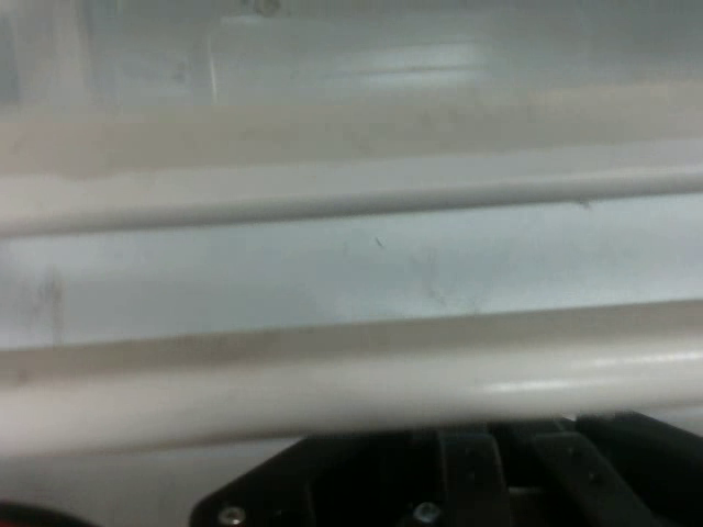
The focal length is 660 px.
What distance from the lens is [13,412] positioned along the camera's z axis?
0.138 m

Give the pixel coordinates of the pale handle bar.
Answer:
(352, 379)

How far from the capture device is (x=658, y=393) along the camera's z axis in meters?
0.142

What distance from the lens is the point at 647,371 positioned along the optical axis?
0.465 feet
